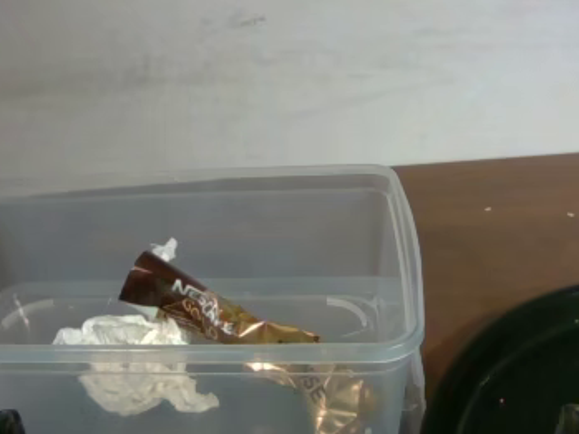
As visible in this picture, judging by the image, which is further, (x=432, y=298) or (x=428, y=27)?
(x=428, y=27)

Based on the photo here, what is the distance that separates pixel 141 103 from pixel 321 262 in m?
0.31

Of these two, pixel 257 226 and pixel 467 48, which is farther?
pixel 467 48

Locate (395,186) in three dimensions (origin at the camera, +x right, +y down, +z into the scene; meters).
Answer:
(0.065, -0.019, 0.331)

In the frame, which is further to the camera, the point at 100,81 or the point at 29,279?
the point at 100,81

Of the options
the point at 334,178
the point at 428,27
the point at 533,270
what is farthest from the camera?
the point at 428,27

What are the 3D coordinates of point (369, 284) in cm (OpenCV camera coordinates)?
(5.9, 5.0, 40.0)

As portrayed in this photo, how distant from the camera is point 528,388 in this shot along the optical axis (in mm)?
309

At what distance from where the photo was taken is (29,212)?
401mm

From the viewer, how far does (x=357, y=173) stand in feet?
1.18

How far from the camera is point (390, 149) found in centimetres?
62.0

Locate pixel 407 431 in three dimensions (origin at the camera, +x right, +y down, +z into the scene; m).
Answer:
(0.063, 0.114, 0.280)

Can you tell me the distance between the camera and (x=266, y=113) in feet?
1.96

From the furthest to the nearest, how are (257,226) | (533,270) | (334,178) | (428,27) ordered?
(428,27)
(533,270)
(257,226)
(334,178)

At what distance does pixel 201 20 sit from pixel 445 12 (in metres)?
0.25

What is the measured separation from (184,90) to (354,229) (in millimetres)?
296

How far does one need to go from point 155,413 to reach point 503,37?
1.648 feet

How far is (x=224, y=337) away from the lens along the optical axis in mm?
301

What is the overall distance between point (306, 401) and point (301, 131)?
422mm

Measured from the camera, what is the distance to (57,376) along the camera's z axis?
0.22 m

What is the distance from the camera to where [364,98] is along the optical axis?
1.945 feet

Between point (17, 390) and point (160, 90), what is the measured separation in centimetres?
41.3

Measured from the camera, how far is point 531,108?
0.60m
